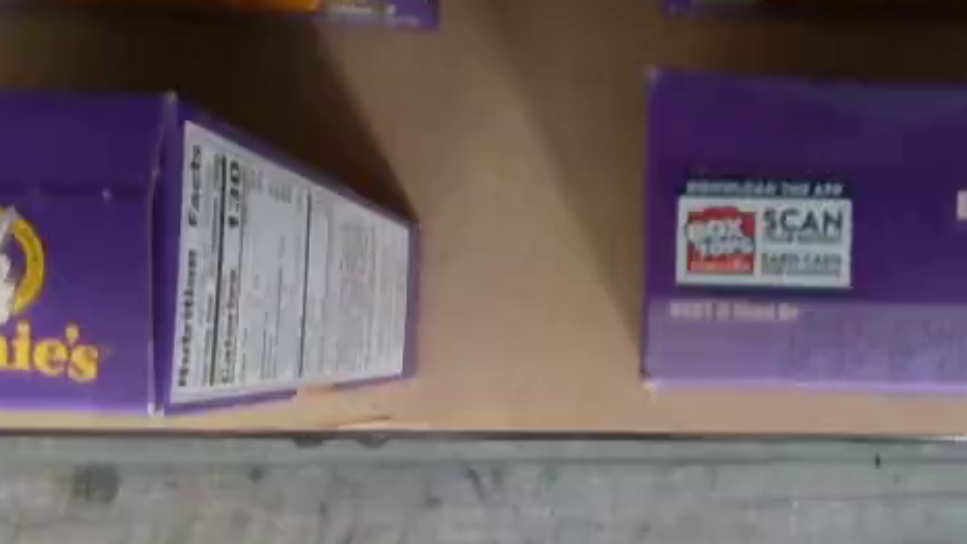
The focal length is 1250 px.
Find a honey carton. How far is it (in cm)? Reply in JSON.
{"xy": [164, 268], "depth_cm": 18.1}
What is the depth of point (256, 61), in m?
0.38
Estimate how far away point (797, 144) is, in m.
0.18
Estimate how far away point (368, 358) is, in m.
0.31
